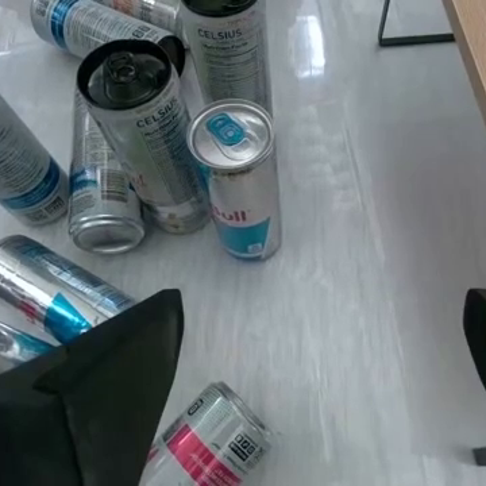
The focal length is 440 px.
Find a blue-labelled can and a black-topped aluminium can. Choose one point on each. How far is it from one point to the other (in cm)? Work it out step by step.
Blue-labelled can: at (26, 276), depth ≈ 31.0 cm
Black-topped aluminium can: at (128, 85), depth ≈ 24.7 cm
Gap in the image plane ≈ 14.8 cm
Depth gap = 31.0 - 24.7 = 6.3 cm
Distance = √(gap in the image plane² + depth gap²) = √(14.8² + 6.3²) = 16.1 cm
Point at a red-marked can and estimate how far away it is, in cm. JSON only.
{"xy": [212, 446], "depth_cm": 25.1}
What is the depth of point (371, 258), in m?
0.365
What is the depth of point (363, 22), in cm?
49.1
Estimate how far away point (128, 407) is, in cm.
7.6
